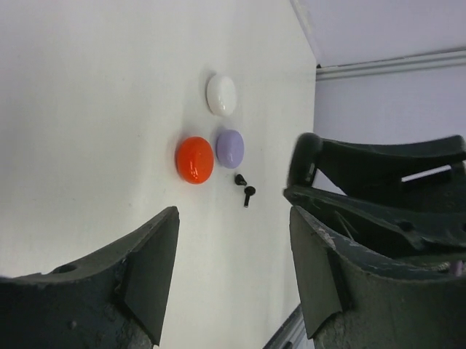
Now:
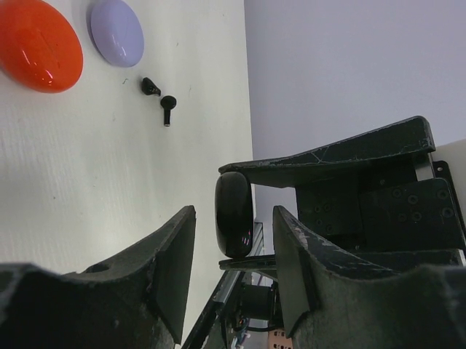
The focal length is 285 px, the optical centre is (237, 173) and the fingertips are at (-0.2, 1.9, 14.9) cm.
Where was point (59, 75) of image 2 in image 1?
[201, 175]
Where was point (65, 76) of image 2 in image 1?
[203, 176]
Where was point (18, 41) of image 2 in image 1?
[190, 158]
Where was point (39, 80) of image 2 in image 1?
[192, 177]
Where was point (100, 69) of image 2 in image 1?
[216, 170]
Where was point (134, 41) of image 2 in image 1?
[239, 153]
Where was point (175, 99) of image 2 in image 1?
[254, 189]
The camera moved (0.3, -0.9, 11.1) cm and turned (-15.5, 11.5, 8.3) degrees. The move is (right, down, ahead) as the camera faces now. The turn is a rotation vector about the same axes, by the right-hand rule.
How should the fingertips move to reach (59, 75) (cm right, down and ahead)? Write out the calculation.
In image 1: (201, 175)
Lens distortion: small
Corrected for the turn = (201, 175) rotated by (15.5, -11.5, -8.3) degrees = (133, 104)
Disparity in x = 133 - 59 = 74 px
Pixels from centre = 133 - 237 = -104 px
Depth = (focal length · move right - pixels from centre · move ahead) / disparity = (285 · 0.3 - (-104) · 11.1) / 74 = (85.5 - (-1154.4)) / 74 = 1239.9 / 74 = 16.8 cm
Right of the camera ≈ -10.7 cm
Down from the camera ≈ -5.9 cm
From the fingertips = (right, down, depth) - fingertips = (-10.7, -5.9, 16.8) - (-0.2, 1.9, 14.9) = (-10.5, -7.8, 1.9) cm
Between the fingers? no
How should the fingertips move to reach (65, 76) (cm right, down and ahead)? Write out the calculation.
In image 1: (203, 176)
Lens distortion: small
Corrected for the turn = (203, 176) rotated by (15.5, -11.5, -8.3) degrees = (135, 105)
Disparity in x = 135 - 65 = 70 px
Pixels from centre = 135 - 237 = -102 px
Depth = (focal length · move right - pixels from centre · move ahead) / disparity = (285 · 0.3 - (-102) · 11.1) / 70 = (85.5 - (-1132.2)) / 70 = 1217.7 / 70 = 17.4 cm
Right of the camera ≈ -10.7 cm
Down from the camera ≈ -6.0 cm
From the fingertips = (right, down, depth) - fingertips = (-10.7, -6.0, 17.4) - (-0.2, 1.9, 14.9) = (-10.5, -7.9, 2.5) cm
Between the fingers? no
